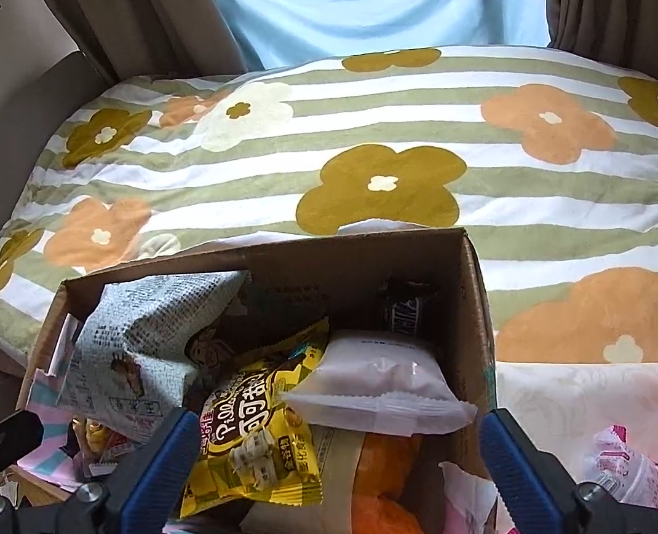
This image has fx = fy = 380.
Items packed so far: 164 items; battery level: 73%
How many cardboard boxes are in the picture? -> One box
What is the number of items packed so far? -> 164 items
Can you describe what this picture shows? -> An open cardboard box full of packaged snacks sits in front of a bed with striped, floral bedding, with gripper fingers at the lower edges.
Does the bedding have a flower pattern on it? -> Yes, the bedding is printed with large flowers.
What's the 3D distance the yellow foil-like snack bag at pixel <256, 439> to the green-striped floral cloth quilt at pixel <460, 105> in cm? Digits only. -> 76.4
